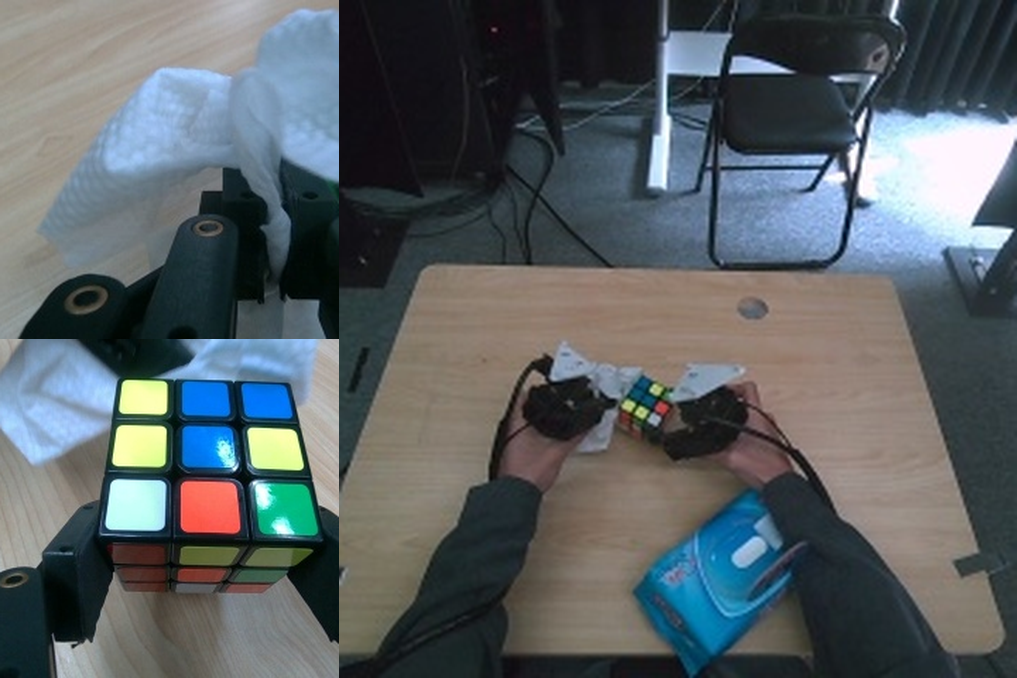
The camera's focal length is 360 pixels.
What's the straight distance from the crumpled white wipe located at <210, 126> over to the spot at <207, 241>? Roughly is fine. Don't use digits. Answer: Thirty-one millimetres
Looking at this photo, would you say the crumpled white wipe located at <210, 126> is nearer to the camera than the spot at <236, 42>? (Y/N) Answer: Y
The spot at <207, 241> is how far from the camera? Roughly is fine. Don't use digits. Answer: Sixty-nine millimetres
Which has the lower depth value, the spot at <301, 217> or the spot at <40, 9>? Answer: The spot at <301, 217>
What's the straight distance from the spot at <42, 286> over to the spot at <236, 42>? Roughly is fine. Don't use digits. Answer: Two hundred three millimetres
